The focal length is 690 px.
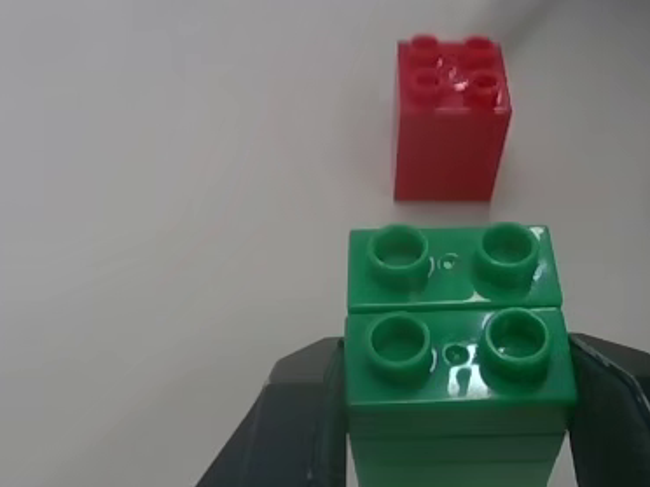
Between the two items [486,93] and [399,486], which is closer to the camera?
[399,486]

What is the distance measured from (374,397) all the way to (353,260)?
2.4 centimetres

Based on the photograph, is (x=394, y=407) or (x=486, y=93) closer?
(x=394, y=407)

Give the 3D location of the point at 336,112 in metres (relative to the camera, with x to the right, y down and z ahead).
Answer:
(0.004, -0.043, 0.234)

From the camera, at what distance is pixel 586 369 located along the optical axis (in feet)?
0.280

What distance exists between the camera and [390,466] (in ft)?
0.330

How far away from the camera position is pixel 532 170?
0.700 ft

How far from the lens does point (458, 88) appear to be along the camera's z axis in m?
0.195

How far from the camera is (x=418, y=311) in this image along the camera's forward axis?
99 millimetres

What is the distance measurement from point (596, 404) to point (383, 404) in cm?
2.7

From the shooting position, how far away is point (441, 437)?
93 millimetres

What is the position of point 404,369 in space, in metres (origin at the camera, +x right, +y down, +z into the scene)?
(0.010, 0.016, 0.088)

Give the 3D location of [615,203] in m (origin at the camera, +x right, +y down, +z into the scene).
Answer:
(0.088, -0.012, 0.203)

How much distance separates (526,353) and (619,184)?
5.35 inches

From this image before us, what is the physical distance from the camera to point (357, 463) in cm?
10.0

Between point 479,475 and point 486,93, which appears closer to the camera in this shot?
point 479,475

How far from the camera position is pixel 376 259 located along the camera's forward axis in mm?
100

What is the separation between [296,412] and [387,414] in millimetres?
21

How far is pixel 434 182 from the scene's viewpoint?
0.206m

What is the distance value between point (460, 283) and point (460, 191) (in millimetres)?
112
